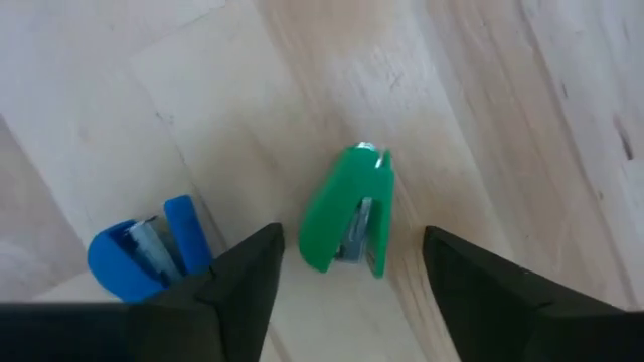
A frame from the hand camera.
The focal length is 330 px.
1. If I put my fingers on the right side of the green stapler at (350,210), from the camera's view, are they between the green stapler at (350,210) and the blue stapler at (146,249)?
A: yes B: no
B: no
2. From the camera's view, which side of the blue stapler at (146,249) should I push, left or right, to slide it away from the green stapler at (350,210)?
A: left B: right
B: right
